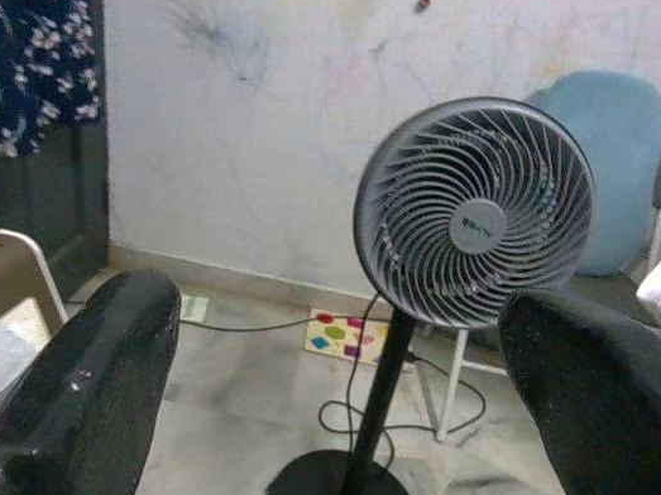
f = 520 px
Q1. how far away is pixel (219, 42) from pixel (560, 202)
A: 7.110 meters
B: 1.855 meters
C: 3.632 meters
D: 0.948 meters
A1. D

Q2. how far away is pixel (456, 66) from pixel (646, 187)
A: 0.504 meters
B: 1.331 meters
C: 0.819 meters
D: 0.310 meters
A2. A

Q3. how far away is pixel (250, 489) from pixel (626, 381)
A: 0.513 meters
B: 3.821 meters
C: 1.956 meters
D: 1.001 meters
A3. D

Q4. I need to know if pixel (389, 200) is closer than 1 meter to the camera.
A: Yes
B: No
A4. A

Q5. How far into the scene is pixel (219, 42), counting from the camera?
A: 1.805 meters
B: 3.844 meters
C: 2.635 meters
D: 1.237 meters
A5. D

Q6. Pixel (626, 381): more than 0.2 meters from the lens or not?
A: No
B: Yes
A6. A

Q7. How much farther off is pixel (646, 187) than pixel (560, 202)?
A: 0.598 meters
B: 0.412 meters
A7. A

